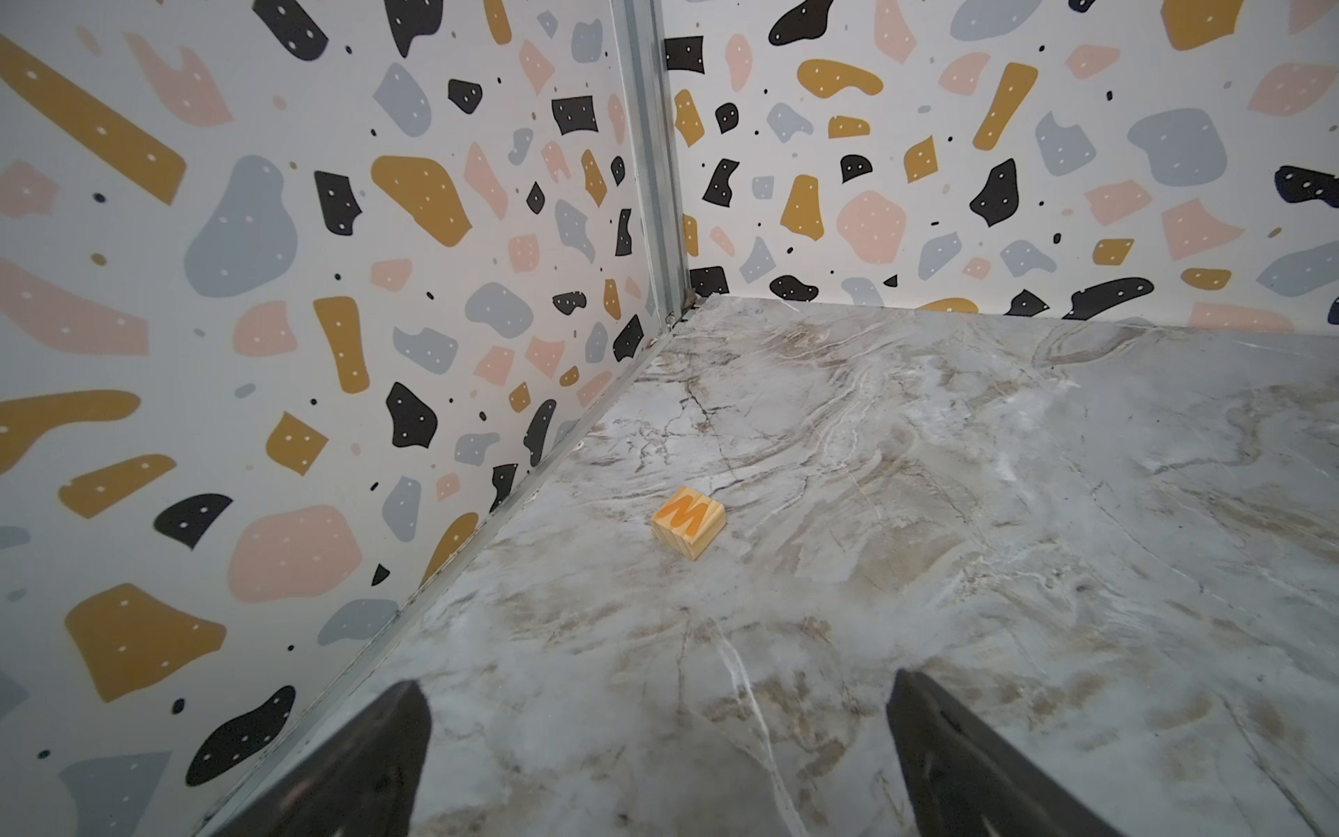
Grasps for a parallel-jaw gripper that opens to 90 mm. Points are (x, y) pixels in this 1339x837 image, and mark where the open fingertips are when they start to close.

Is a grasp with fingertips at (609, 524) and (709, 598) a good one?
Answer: No

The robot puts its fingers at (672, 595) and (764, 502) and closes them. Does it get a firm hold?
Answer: No

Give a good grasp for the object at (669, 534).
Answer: [[646, 567], [727, 491]]

